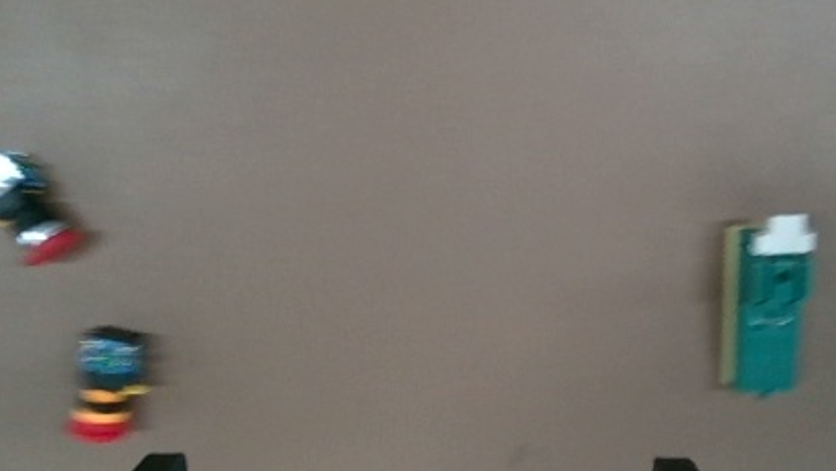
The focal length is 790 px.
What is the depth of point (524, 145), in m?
0.568
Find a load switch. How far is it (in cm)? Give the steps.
Pixel: (765, 309)
Edge pixels: (720, 300), (805, 307)
Size in pixels = √((805 - 720)² + (307 - 300)²) = 85 px
Real size ≈ 5.8 cm
Depth = focal length × real size / size in pixels = 790 × 5.8 / 85 = 53.9 cm
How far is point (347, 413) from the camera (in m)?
0.583
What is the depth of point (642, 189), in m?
0.578
